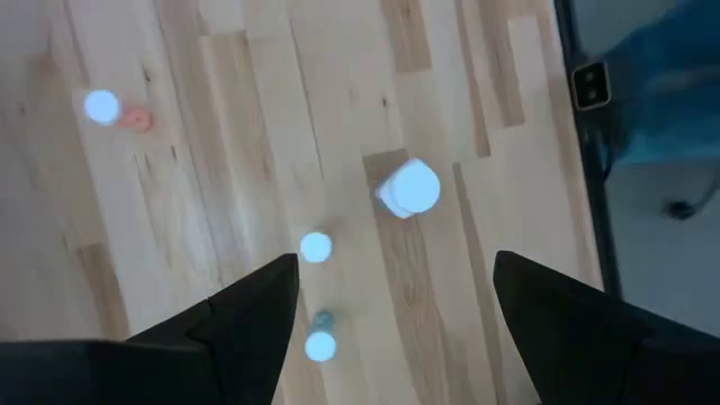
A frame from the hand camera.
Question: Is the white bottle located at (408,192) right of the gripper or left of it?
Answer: Right.

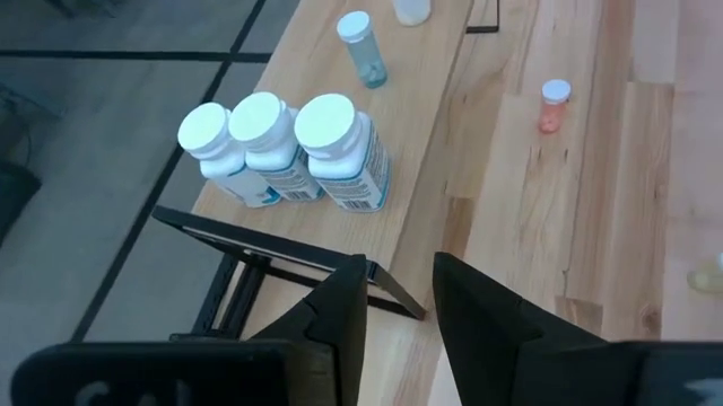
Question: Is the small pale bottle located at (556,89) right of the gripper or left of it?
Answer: Right.

